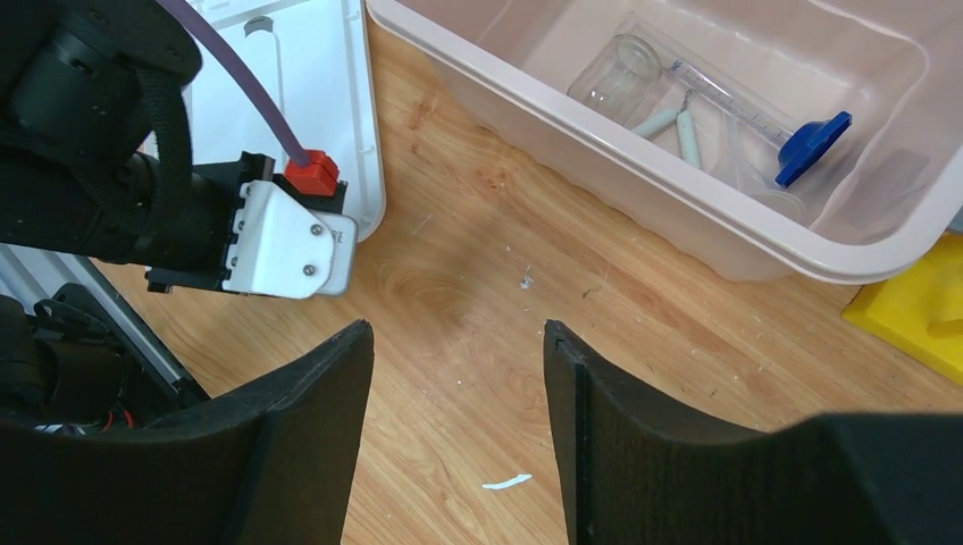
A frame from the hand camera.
From the fingertips, how far forward (along the gripper axis) is the yellow block at x=907, y=309? (in inches) 3.4
Left or right: which way must the jaws travel to line up with the yellow block at x=907, y=309? right
What's the approach-axis offset to the bin at x=861, y=57 from the fingertips? (in inches) 9.2
For the bin at x=861, y=57, what's the left/right correction for the gripper? (in inches) 10.2 to the right
